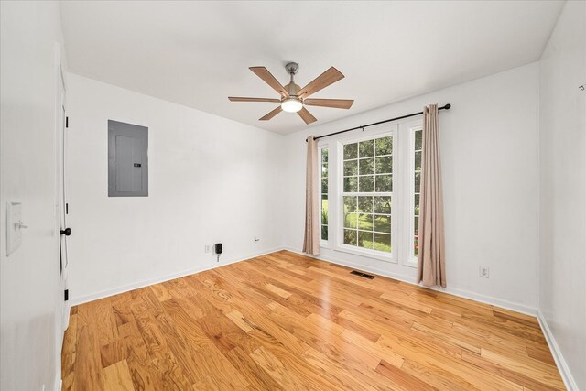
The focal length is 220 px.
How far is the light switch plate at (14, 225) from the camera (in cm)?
56.5
